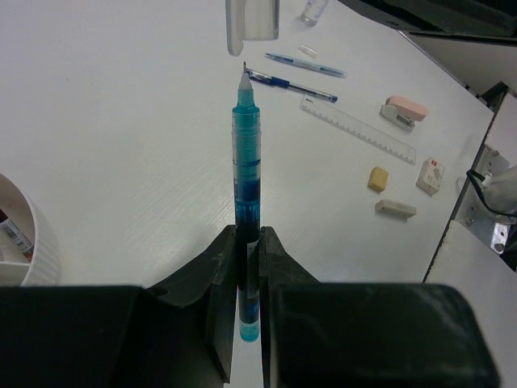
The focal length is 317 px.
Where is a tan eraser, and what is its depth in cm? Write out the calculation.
Position in the image: (377, 177)
Edge pixels: (375, 191), (381, 168)
Apparent size = sqrt((381 - 375)**2 + (191 - 168)**2) = 24 px
Actual size ~ 3.6 cm
Depth = focal length * actual size / apparent size = 317 * 3.6 / 24 = 47.6 cm
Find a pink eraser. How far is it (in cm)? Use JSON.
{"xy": [404, 110], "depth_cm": 50.9}
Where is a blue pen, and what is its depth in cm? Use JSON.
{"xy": [246, 177], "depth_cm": 10.9}
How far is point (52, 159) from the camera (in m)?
0.337
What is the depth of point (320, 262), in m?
0.386
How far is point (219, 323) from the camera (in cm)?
8.6
